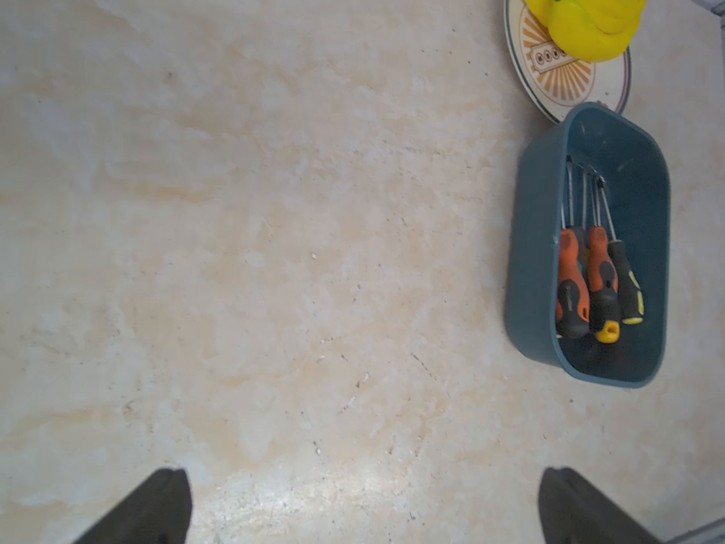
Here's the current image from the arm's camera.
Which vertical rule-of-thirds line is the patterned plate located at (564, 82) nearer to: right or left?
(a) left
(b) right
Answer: b
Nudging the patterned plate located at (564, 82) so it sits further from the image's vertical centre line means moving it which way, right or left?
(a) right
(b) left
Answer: a
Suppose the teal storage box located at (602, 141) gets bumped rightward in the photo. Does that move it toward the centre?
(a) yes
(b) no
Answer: b
